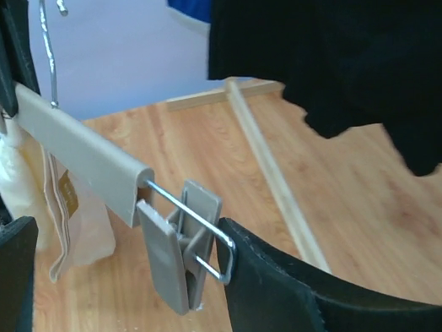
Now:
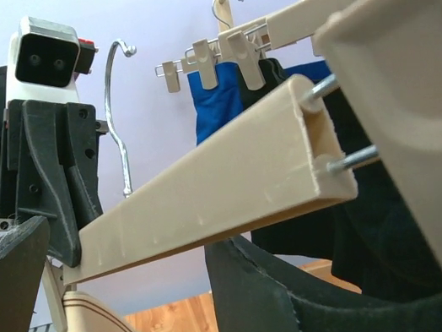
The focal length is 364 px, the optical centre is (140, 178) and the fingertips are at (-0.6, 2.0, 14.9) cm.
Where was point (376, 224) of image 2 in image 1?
[353, 54]
